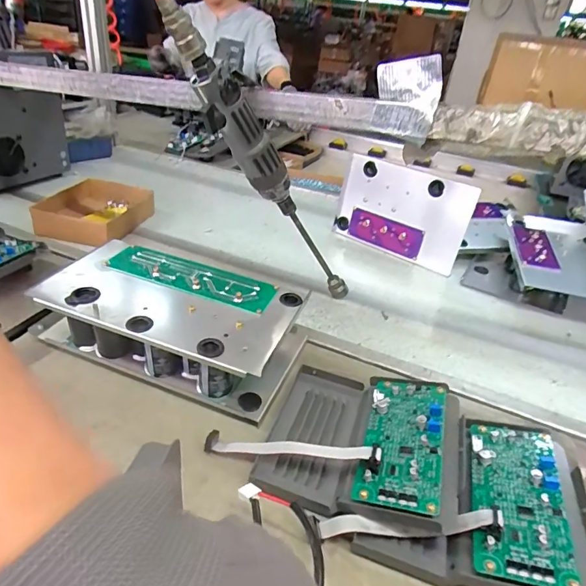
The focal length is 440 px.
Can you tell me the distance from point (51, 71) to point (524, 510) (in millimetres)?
637

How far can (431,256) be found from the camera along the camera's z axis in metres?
0.746

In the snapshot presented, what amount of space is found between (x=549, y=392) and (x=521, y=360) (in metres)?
0.059

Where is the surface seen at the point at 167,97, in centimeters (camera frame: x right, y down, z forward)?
(-13.3, -20.7, 45.9)

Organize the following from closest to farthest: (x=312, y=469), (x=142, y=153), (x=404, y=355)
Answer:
(x=312, y=469) → (x=404, y=355) → (x=142, y=153)

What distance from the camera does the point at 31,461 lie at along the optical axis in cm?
12.6

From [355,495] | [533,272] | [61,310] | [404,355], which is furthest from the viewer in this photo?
[533,272]

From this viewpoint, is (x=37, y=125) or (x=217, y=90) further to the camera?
(x=37, y=125)

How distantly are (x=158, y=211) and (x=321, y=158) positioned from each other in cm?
82.6

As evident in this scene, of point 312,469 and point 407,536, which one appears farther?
point 312,469

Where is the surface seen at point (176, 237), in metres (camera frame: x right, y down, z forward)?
(-0.201, -0.095, 0.753)

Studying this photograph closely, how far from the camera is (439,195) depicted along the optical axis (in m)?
0.709

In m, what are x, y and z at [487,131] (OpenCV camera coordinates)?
(0.158, -0.132, 0.363)

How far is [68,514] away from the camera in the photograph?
0.390 ft

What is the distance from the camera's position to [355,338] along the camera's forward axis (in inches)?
22.40

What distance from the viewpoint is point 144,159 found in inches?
40.90

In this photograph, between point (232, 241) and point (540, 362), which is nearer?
point (540, 362)

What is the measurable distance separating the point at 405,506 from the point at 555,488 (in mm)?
122

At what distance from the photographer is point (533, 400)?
1.666 feet

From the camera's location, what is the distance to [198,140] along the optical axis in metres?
1.152

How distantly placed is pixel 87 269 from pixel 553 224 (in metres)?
0.783

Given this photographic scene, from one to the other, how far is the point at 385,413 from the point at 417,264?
40.7 cm

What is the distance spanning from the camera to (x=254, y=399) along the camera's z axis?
448 mm
